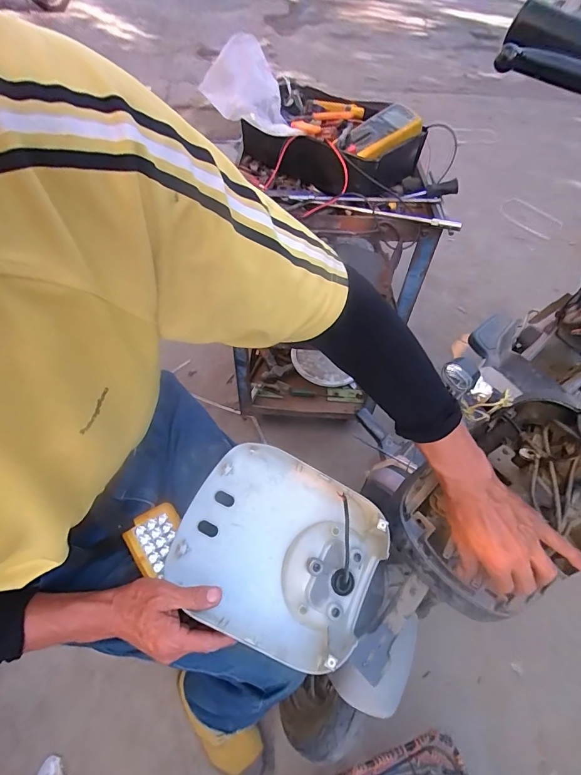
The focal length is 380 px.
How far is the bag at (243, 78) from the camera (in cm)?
69.8
